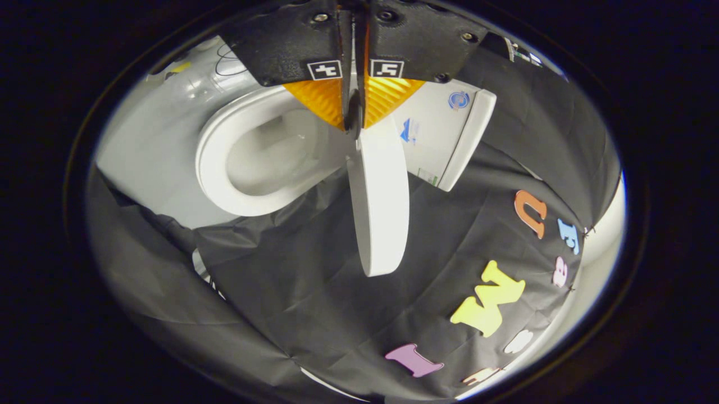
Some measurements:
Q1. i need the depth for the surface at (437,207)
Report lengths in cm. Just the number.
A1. 94.8

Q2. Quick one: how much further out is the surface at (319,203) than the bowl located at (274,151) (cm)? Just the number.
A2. 62.6

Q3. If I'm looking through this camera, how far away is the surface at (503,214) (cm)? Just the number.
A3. 81.5

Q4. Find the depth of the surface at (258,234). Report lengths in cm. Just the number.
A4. 95.4

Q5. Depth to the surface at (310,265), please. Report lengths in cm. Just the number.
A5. 89.1

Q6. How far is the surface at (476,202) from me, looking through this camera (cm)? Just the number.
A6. 90.6

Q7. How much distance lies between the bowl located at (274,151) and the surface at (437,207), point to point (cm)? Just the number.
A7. 87.1

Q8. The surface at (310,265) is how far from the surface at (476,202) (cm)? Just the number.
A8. 103.8

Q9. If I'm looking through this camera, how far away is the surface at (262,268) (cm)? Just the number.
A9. 82.2

